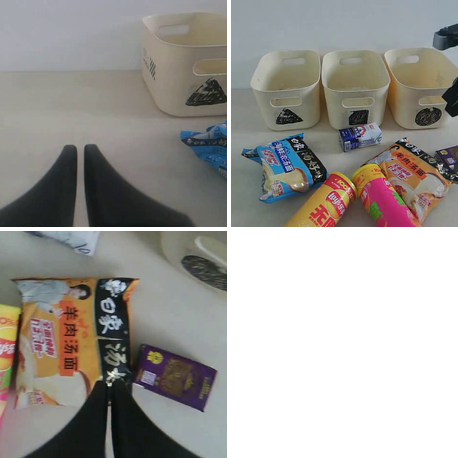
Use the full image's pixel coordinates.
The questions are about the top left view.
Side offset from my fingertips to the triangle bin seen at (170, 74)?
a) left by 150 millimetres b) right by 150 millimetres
b) right by 150 millimetres
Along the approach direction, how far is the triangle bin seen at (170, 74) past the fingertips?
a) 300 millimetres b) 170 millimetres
a) 300 millimetres
